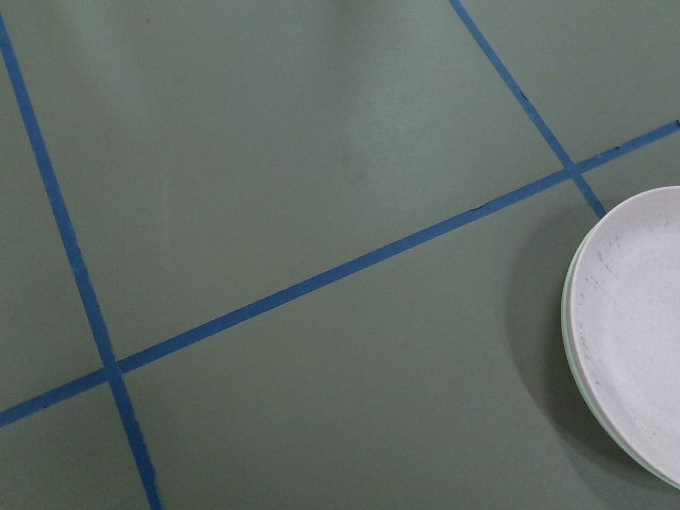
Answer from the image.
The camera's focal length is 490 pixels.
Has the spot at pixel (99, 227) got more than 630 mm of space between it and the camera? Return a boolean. False
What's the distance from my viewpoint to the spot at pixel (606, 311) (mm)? 376 mm
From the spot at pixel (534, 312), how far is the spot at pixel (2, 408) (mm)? 387 mm
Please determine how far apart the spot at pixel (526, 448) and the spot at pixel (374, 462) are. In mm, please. 110 mm
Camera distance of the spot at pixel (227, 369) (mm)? 352 mm
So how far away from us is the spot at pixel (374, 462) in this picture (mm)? 340 mm
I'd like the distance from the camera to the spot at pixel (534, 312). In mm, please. 384 mm
